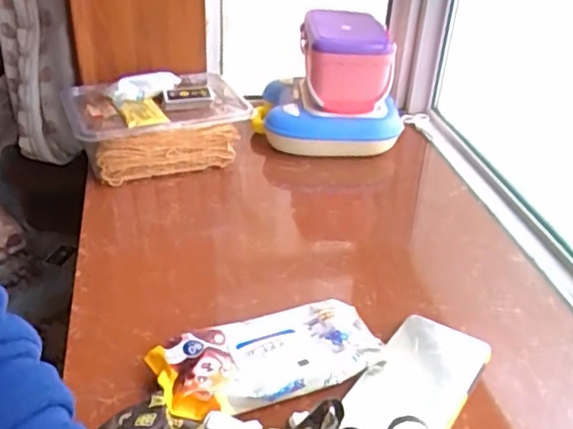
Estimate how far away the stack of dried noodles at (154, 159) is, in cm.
121.5
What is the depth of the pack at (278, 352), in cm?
78.9
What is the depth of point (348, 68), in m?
1.260
